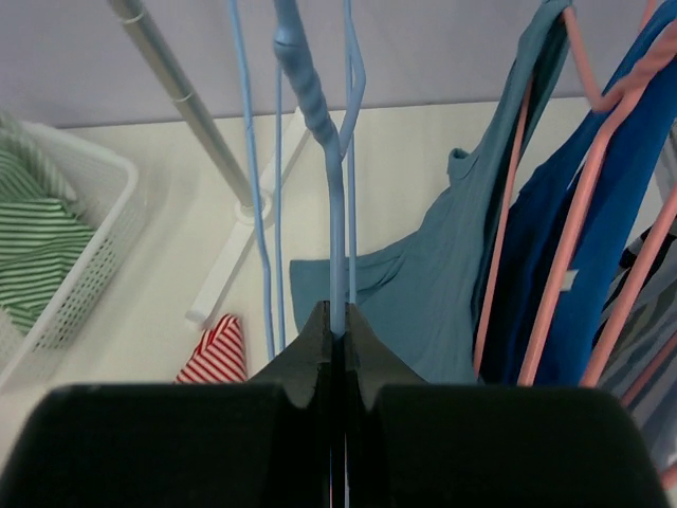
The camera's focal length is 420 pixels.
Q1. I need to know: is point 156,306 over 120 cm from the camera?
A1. No.

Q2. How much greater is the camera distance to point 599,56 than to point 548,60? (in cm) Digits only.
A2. 31

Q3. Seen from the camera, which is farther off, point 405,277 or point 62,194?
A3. point 62,194

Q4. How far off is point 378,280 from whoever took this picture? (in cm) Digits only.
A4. 53

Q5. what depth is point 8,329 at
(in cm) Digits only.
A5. 58

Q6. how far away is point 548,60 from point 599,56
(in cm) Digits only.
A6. 42

